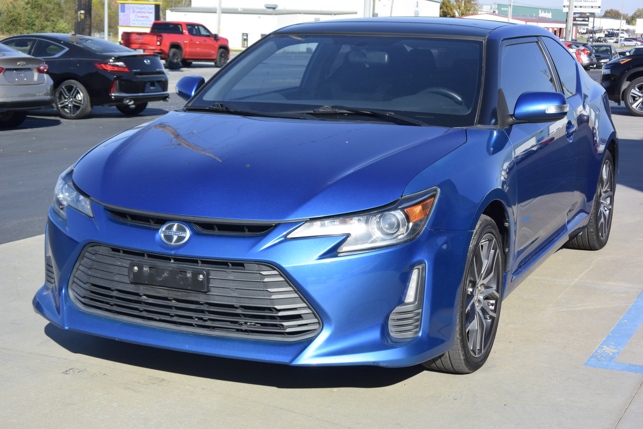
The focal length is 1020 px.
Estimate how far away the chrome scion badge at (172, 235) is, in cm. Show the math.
Edges: (159, 233), (190, 233)
True size ~ 10.9 cm
Apparent size = 190 - 159 = 31 px
Depth = focal length * true size / apparent size = 1020 * 10.9 / 31 = 358.6 cm
